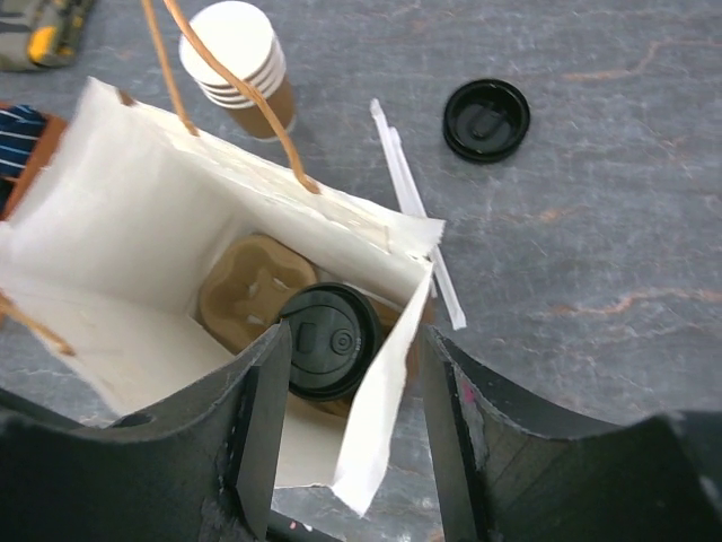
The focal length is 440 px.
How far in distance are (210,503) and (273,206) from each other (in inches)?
9.55

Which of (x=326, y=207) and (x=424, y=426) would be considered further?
(x=424, y=426)

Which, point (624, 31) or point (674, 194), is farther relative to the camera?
point (624, 31)

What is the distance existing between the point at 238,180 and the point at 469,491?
0.779ft

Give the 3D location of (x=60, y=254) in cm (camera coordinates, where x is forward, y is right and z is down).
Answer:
(25.5, -17.4, -1.0)

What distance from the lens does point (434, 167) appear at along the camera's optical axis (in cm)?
48.8

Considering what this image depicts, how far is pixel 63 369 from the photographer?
1.603ft

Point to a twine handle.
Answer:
[251,93]

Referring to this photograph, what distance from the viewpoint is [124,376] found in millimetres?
230

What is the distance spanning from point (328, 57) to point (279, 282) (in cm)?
29.1

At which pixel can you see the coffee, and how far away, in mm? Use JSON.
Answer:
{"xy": [328, 340], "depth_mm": 315}

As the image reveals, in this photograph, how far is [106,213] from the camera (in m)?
0.27

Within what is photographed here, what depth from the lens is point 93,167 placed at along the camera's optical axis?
9.74 inches

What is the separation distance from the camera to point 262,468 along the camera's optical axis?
10.3 cm

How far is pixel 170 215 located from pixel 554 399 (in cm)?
37.4

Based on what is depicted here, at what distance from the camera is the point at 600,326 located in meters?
0.43

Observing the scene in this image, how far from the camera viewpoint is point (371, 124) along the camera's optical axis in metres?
0.51

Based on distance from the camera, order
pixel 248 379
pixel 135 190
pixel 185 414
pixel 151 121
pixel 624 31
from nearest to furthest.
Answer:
pixel 185 414, pixel 248 379, pixel 151 121, pixel 135 190, pixel 624 31

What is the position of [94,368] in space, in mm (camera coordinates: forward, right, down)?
(216, -131, 48)
